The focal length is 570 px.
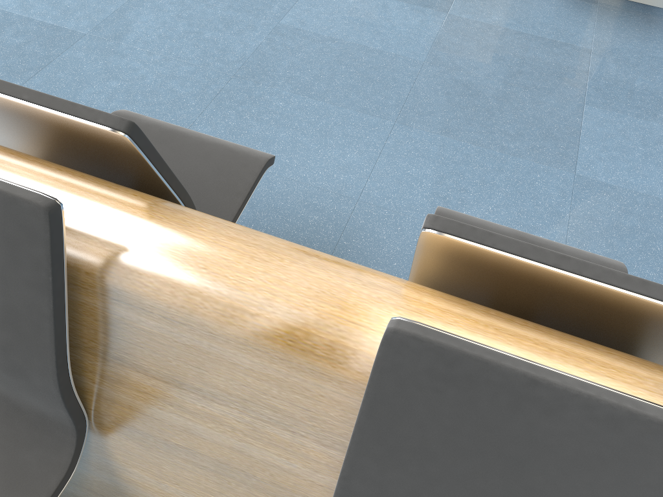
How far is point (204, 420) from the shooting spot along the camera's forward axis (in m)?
0.97

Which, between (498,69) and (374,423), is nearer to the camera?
(374,423)

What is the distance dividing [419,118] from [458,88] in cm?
30

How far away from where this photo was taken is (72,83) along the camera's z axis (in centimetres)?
238

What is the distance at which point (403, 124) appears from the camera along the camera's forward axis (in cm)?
237

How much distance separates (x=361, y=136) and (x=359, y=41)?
27.8 inches

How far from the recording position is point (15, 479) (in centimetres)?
103

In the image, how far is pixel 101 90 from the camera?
2366 millimetres

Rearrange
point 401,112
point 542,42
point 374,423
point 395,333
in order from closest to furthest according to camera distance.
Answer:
point 395,333
point 374,423
point 401,112
point 542,42

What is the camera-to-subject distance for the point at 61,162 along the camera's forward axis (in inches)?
46.3

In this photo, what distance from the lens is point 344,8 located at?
2934mm

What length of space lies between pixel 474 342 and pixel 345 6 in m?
2.63

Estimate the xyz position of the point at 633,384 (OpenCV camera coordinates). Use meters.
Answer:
(0.41, 0.19, 0.78)

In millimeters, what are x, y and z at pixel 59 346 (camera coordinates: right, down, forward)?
(-423, 153, 894)

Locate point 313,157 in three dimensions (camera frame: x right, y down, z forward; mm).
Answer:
(-71, -349, 2201)

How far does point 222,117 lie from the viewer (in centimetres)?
231

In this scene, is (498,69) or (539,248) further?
(498,69)

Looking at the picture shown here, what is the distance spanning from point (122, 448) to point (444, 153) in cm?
165

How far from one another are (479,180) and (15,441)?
5.64 ft

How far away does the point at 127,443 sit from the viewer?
1064 mm

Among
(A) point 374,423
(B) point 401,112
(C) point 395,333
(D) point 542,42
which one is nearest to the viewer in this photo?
(C) point 395,333

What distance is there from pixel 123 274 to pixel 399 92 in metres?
1.88

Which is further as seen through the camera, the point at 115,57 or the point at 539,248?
the point at 115,57
